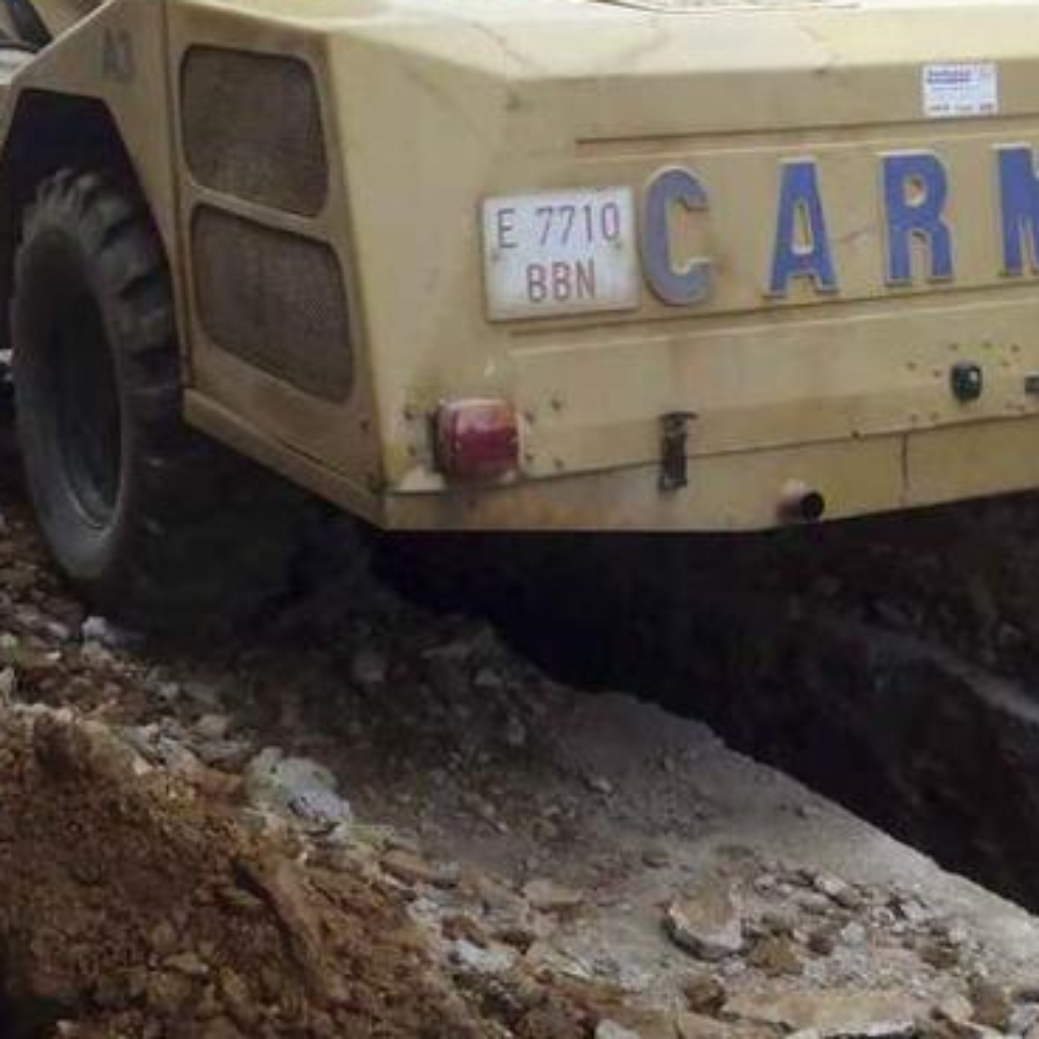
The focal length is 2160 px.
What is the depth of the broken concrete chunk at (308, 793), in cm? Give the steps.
Endpoints: (247, 765), (356, 818)
Real size ~ 21.9 cm
Size in pixels = sqrt((356 - 247)**2 + (818 - 765)**2) = 121 px
Distance = focal length * real size / size in pixels = 2160 * 21.9 / 121 = 390.9 cm
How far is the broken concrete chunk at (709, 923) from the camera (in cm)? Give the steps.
Endpoints: (661, 922), (746, 922)
Real size ~ 13.9 cm
Size in pixels = 746 - 661 = 85 px
Distance = focal length * real size / size in pixels = 2160 * 13.9 / 85 = 353.2 cm
